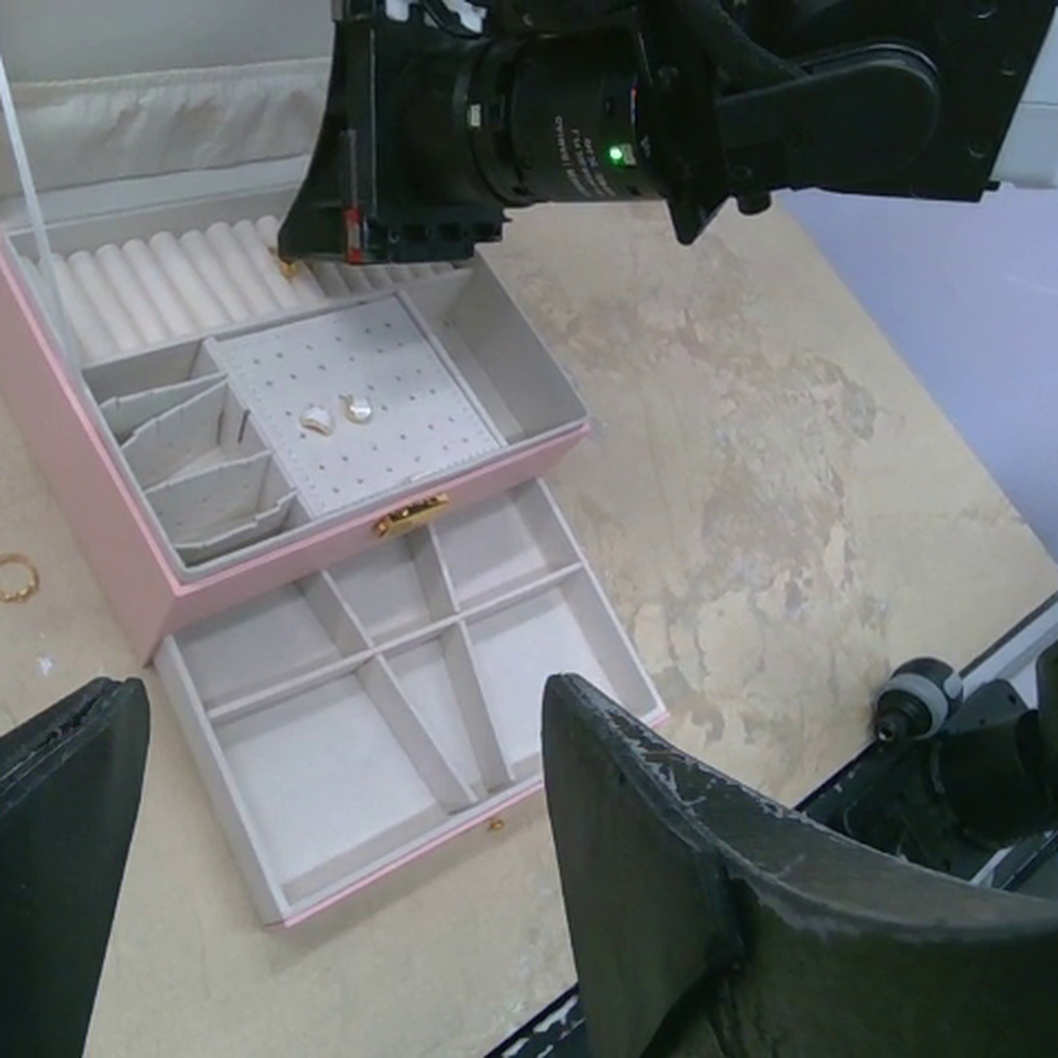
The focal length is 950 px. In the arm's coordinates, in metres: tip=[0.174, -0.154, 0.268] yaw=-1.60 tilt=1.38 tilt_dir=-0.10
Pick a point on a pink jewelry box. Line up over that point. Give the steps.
Pink jewelry box: pixel (353, 594)
Spot straight below the gripper: (117, 930)
Gap right in the picture ≈ 0.087 m
Gap up in the picture ≈ 0.153 m
Picture right, in the arm's axes = (cos(yaw), sin(yaw)) = (cos(-1.60), sin(-1.60)) = (-0.029, -1.000)
Picture up, in the arm's axes = (-sin(yaw), cos(yaw)) = (1.000, -0.029)
Move = gap right × picture right + gap up × picture up = 0.087 × (-0.029, -1.000) + 0.153 × (1.000, -0.029) = (0.150, -0.091) m
New position = tip + move = (0.174, -0.154) + (0.150, -0.091) = (0.324, -0.245) m
Length of the move = √(0.150² + (-0.091)²) = 0.175 m
Already lined up (within 0.02 m)? 0.175 ≥ 0.02, so no
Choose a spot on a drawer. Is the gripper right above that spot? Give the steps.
Drawer: pixel (353, 688)
Spot straight below the gripper: (117, 930)
Gap right in the picture ≈ 0.090 m
Gap up in the picture ≈ 0.107 m
Picture right, in the arm's axes = (cos(yaw), sin(yaw)) = (cos(-1.60), sin(-1.60)) = (-0.029, -1.000)
Picture up, in the arm's axes = (-sin(yaw), cos(yaw)) = (1.000, -0.029)
Move = gap right × picture right + gap up × picture up = 0.090 × (-0.029, -1.000) + 0.107 × (1.000, -0.029) = (0.104, -0.093) m
New position = tip + move = (0.174, -0.154) + (0.104, -0.093) = (0.278, -0.247) m
Length of the move = √(0.104² + (-0.093)²) = 0.140 m
Lined up (within 0.02 m)? 0.140 ≥ 0.02, so no
